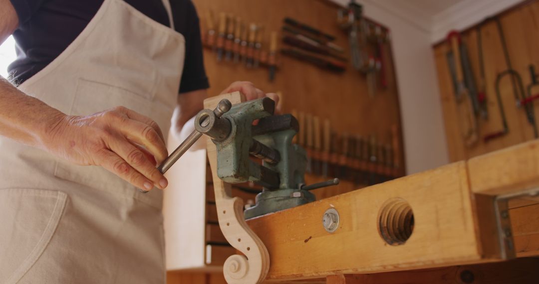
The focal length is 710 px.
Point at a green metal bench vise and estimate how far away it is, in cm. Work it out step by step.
Location: (256, 146)
Opposite edges: (201, 110), (313, 201)
Apparent size = √((313 − 201)² + (201 − 110)²) = 144 px
Actual size ≈ 20.0 cm
Distance = focal length × actual size / apparent size = 710 × 20.0 / 144 = 98.6 cm
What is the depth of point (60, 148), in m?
0.939
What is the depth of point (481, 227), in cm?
72.9
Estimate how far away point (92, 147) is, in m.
0.918
